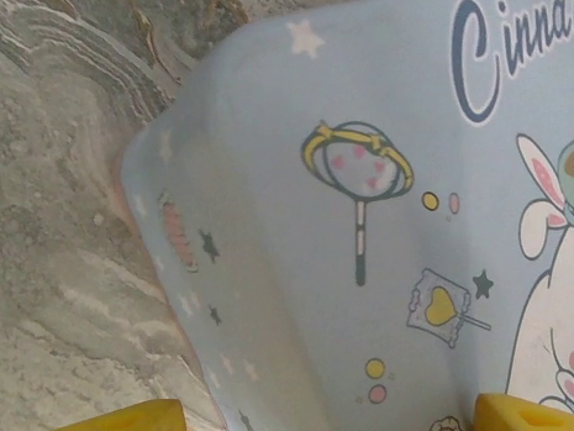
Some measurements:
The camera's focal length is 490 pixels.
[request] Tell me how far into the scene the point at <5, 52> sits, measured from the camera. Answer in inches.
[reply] 4.7 inches
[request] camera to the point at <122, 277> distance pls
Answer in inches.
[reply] 5.1 inches
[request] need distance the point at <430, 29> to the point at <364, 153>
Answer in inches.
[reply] 1.1 inches
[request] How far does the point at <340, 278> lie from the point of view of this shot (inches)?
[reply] 3.1 inches
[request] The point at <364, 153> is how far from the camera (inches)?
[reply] 3.1 inches
